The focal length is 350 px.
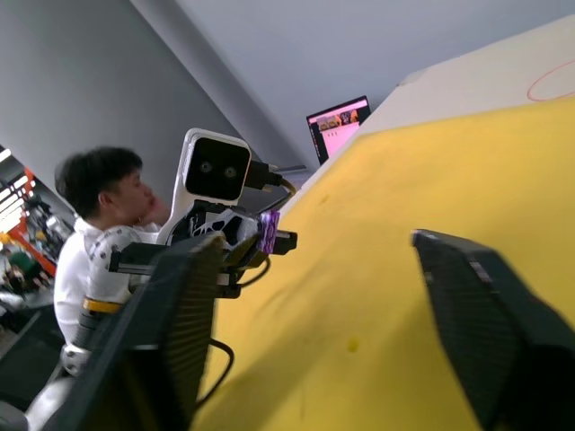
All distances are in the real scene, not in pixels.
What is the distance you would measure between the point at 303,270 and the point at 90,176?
0.729m

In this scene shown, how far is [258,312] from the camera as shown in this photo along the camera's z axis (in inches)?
16.51

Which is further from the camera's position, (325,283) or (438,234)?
(325,283)

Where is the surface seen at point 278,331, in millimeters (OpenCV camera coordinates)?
(-13, 122, 364)

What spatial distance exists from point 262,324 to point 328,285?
0.287 feet

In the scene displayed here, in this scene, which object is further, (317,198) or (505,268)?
(317,198)

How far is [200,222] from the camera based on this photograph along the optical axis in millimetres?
250

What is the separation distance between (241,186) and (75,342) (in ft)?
0.745

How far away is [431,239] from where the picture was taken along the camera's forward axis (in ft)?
0.315

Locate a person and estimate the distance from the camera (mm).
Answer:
(98, 194), 907 mm

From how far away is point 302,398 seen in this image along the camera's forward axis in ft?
0.907

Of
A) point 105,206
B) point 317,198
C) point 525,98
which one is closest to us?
point 525,98

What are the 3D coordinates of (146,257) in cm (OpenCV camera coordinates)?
(-8.6, 2.6, 21.0)

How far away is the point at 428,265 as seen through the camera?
0.100 meters

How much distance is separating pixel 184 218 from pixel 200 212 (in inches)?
0.49

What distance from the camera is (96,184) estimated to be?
2.965 feet

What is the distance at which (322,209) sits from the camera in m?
0.551

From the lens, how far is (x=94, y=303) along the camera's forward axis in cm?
32.0
